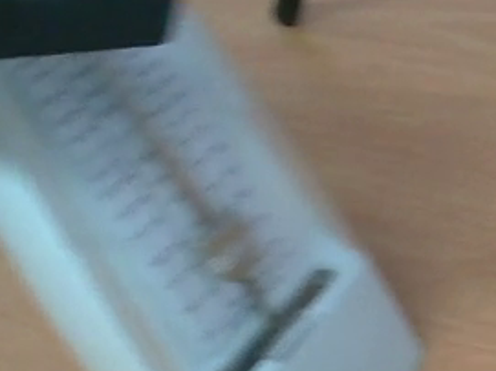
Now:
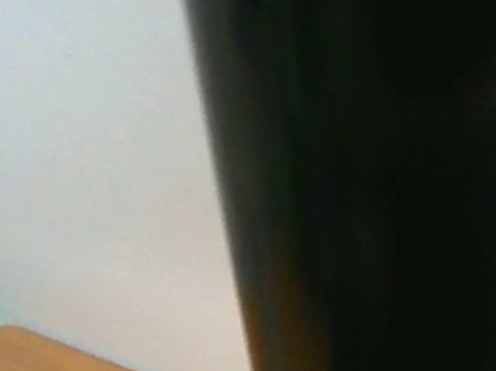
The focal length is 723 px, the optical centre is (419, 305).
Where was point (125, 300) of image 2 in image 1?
out of view
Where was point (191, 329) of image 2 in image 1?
out of view
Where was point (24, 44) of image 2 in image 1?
out of view
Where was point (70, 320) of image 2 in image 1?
out of view
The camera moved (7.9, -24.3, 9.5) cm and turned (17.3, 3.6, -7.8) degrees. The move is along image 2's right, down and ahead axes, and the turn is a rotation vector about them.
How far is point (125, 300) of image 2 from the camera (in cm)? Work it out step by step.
Same point in image 1: out of view, so can't triangulate
Depth by eye ≈ 55.5 cm
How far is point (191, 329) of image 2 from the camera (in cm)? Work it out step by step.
Same point in image 1: out of view, so can't triangulate
Depth by eye ≈ 53.4 cm
